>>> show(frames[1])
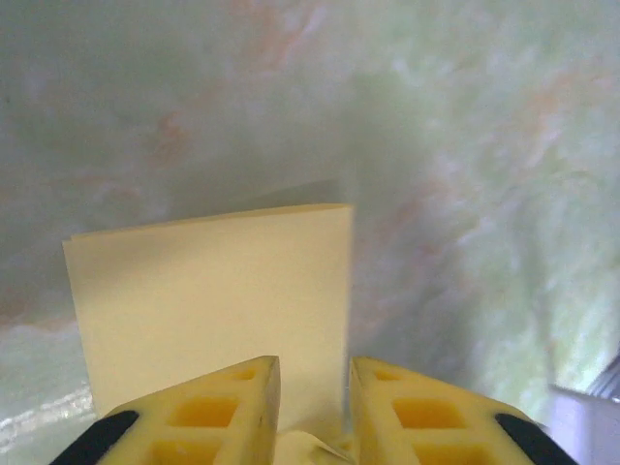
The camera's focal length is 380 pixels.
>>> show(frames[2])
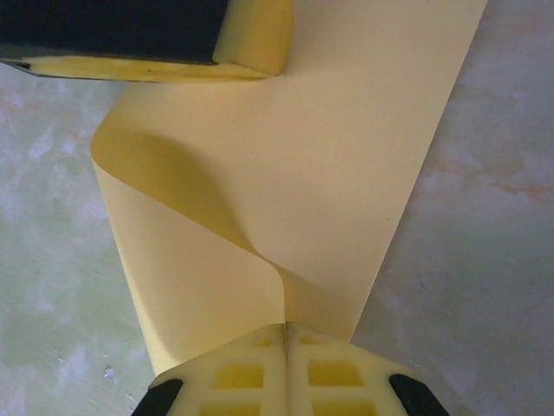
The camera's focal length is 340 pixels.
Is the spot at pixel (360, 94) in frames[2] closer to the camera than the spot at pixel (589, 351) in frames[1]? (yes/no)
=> yes
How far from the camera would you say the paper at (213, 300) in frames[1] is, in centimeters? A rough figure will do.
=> 13 centimeters
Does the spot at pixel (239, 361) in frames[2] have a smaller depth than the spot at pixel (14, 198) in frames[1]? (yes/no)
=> yes
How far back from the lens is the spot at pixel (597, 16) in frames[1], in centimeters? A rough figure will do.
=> 28 centimeters
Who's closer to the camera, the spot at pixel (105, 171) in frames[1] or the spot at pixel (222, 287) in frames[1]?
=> the spot at pixel (105, 171) in frames[1]
